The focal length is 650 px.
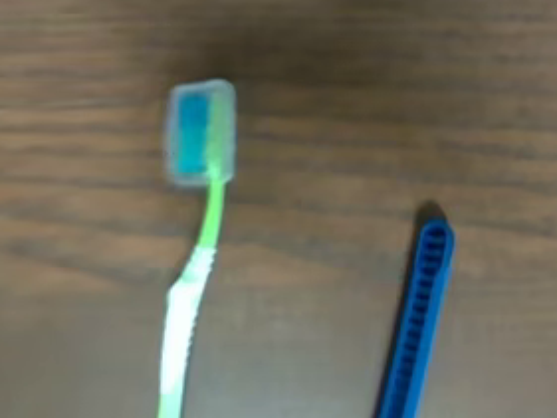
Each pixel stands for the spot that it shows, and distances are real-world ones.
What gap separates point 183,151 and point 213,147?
0.011 meters

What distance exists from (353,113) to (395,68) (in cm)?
2.2

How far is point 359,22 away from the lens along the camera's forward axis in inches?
9.55

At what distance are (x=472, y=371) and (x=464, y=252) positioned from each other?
41 millimetres

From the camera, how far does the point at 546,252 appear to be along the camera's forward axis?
233mm

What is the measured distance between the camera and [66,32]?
9.64 inches

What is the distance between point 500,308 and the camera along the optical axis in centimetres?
23.1

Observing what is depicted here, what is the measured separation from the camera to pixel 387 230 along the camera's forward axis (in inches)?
9.24

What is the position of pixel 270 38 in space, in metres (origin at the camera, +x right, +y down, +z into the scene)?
(-0.004, -0.063, 0.243)

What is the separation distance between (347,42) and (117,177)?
98 millimetres

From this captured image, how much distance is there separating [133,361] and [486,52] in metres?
0.169

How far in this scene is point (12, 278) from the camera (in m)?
0.236

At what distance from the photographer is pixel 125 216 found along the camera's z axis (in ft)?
0.778

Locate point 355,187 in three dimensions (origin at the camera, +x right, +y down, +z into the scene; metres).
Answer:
(0.027, -0.007, 0.236)

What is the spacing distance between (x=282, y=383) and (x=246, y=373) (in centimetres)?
1.3

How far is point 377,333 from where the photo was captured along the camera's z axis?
9.09 inches

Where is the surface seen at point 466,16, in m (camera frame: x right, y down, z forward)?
(0.066, -0.068, 0.242)

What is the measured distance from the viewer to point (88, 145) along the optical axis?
9.46 inches
